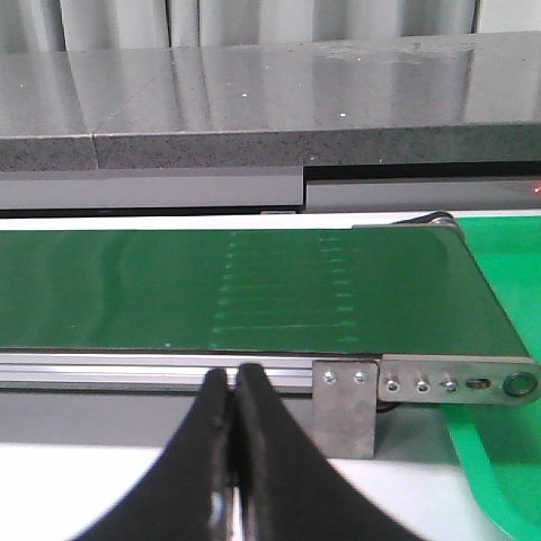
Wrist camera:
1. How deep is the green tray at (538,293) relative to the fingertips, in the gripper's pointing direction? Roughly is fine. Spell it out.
three hundred millimetres
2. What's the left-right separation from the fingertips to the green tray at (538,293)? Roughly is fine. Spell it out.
right: two hundred forty-one millimetres
